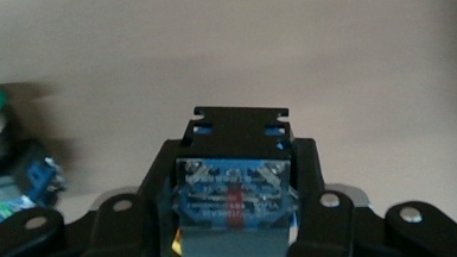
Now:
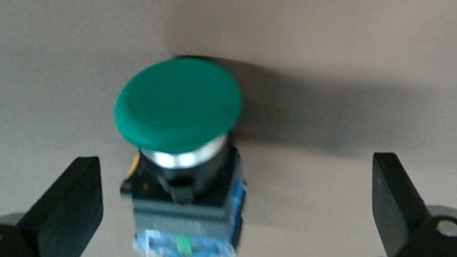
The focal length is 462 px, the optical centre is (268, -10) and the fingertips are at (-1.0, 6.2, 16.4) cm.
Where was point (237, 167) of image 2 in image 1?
[30, 151]
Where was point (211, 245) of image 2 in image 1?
[17, 204]
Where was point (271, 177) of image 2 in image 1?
[79, 158]
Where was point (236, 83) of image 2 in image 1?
out of view
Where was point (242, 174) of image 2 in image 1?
[44, 157]
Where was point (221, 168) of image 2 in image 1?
[7, 152]
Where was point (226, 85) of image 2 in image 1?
out of view
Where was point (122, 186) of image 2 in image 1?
out of view
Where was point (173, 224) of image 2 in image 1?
out of view
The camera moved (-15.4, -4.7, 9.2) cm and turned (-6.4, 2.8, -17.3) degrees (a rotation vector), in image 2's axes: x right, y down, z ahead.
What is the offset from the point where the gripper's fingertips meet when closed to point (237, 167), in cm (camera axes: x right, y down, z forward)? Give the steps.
Match in image 1: (30, 151)
Lens distortion: small
Without the rotation = (30, 151) rotated by (6.4, -2.8, 17.3) degrees = (-23, 19)
Parallax in x = -23 - 237 = -260 px
Pixels from centre = -23 - 268 = -291 px
Depth = (focal length * move right - pixels from centre * move ahead) / parallax = (462 * (-15.4) - (-291) * 9.2) / (-260) = (-7114.8 - (-2677.2)) / (-260) = -4437.6 / (-260) = 17.1 cm
Right of the camera = (x - centre x) * depth / focal length = (237 - 268) * 17.1 / 462 = -1.1 cm
Down from the camera = (y - centre y) * depth / focal length = (167 - (-10)) * 17.1 / 462 = 6.6 cm
From the fingertips = (right, down, depth) - fingertips = (-1.1, 6.6, 17.1) - (-1.0, 6.2, 16.4) = (-0.1, 0.4, 0.7) cm
If I closed now, would that point be between the fingertips? maybe
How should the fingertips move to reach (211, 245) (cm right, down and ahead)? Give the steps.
Match in image 1: (17, 204)
Lens distortion: small
Without the rotation = (17, 204) rotated by (6.4, -2.8, 17.3) degrees = (-48, 65)
Parallax in x = -48 - 211 = -259 px
Pixels from centre = -48 - 268 = -316 px
Depth = (focal length * move right - pixels from centre * move ahead) / parallax = (462 * (-15.4) - (-316) * 9.2) / (-259) = (-7114.8 - (-2907.2)) / (-259) = -4207.6 / (-259) = 16.2 cm
Right of the camera = (x - centre x) * depth / focal length = (211 - 268) * 16.2 / 462 = -2.0 cm
Down from the camera = (y - centre y) * depth / focal length = (245 - (-10)) * 16.2 / 462 = 8.9 cm
From the fingertips = (right, down, depth) - fingertips = (-2.0, 8.9, 16.2) - (-1.0, 6.2, 16.4) = (-1.0, 2.7, -0.2) cm
If I closed now, would that point be between the fingertips? no
